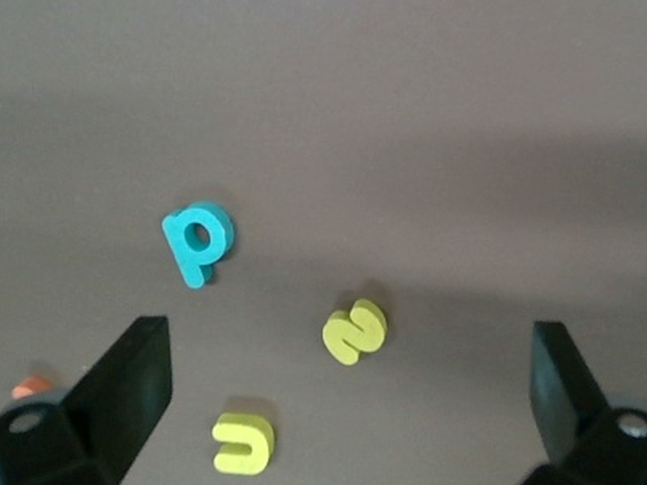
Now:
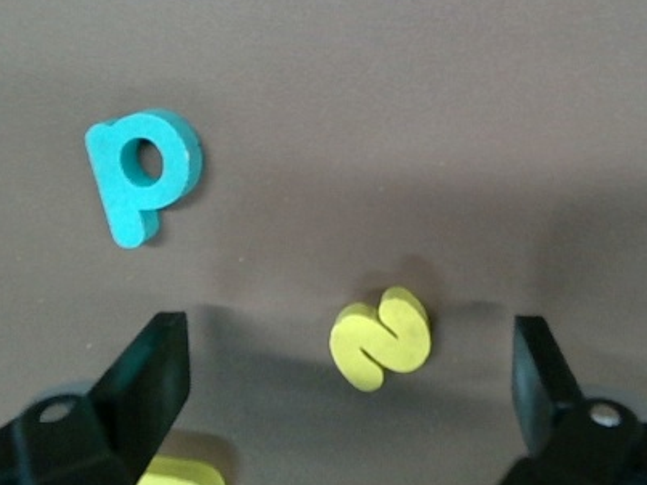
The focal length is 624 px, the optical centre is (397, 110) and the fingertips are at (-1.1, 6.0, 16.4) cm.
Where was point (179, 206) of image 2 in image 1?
[223, 260]
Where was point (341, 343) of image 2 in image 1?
[330, 336]
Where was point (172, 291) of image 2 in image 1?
[225, 311]
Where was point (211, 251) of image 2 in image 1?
[246, 284]
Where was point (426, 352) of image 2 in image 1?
[382, 339]
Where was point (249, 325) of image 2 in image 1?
[275, 327]
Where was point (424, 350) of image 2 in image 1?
[381, 338]
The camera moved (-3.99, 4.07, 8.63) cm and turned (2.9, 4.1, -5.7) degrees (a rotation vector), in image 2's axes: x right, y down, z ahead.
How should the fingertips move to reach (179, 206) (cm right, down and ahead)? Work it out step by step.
Match in image 1: (223, 260)
Lens distortion: small
With the camera's turn undone = (223, 260) rotated by (-2.9, -4.1, 5.7) degrees = (155, 277)
Disparity in y = 277 − 206 = 71 px
Pixels from centre = 277 − 110 = 167 px
Depth = (focal length × move down − pixels from centre × move ahead) / disparity = (624 × 4.07 − 167 × 8.63) / 71 = (2539.68 − 1441.21) / 71 = 1098.47 / 71 = 15.5 cm
Right of the camera = (x − centre x) × depth / focal length = (179 − 397) × 15.5 / 624 = -5.4 cm
Down from the camera = (y − centre y) × depth / focal length = (206 − 110) × 15.5 / 624 = 2.4 cm
Offset = (right, down, depth) − fingertips = (-5.4, 2.4, 15.5) − (-1.1, 6.0, 16.4) = (-4.3, -3.6, -0.9) cm
Would the fingertips close on that exact spot? no
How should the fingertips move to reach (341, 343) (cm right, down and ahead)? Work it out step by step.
Match in image 1: (330, 336)
Lens distortion: small
With the camera's turn undone = (330, 336) rotated by (-2.9, -4.1, 5.7) degrees = (258, 365)
Disparity in x = 258 − 341 = -83 px
Pixels from centre = 258 − 397 = -139 px
Depth = (focal length × move right − pixels from centre × move ahead) / disparity = (624 × (-3.99) − (-139) × 8.63) / (-83) = (-2489.76 − (-1199.57)) / (-83) = -1290.19 / (-83) = 15.5 cm
Right of the camera = (x − centre x) × depth / focal length = (341 − 397) × 15.5 / 624 = -1.4 cm
Down from the camera = (y − centre y) × depth / focal length = (343 − 110) × 15.5 / 624 = 5.8 cm
Offset = (right, down, depth) − fingertips = (-1.4, 5.8, 15.5) − (-1.1, 6.0, 16.4) = (-0.3, -0.2, -0.9) cm
Would the fingertips close on that exact spot? yes
